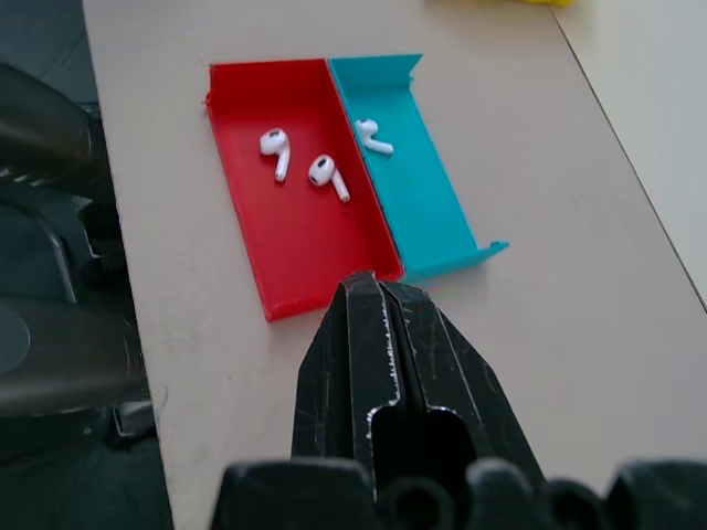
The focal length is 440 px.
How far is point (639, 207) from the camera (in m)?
0.35
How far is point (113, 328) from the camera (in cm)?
39.0
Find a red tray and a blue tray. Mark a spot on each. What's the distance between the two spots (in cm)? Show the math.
Red tray: pixel (307, 240), depth ≈ 25.9 cm
Blue tray: pixel (433, 234), depth ≈ 28.6 cm
Offset across the image ≈ 8.0 cm
Depth offset = 28.6 − 25.9 = 2.7 cm
Distance = √(offset across the image² + depth offset²) = √(8.0² + 2.7²) = 8.4 cm
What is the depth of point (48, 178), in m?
0.45
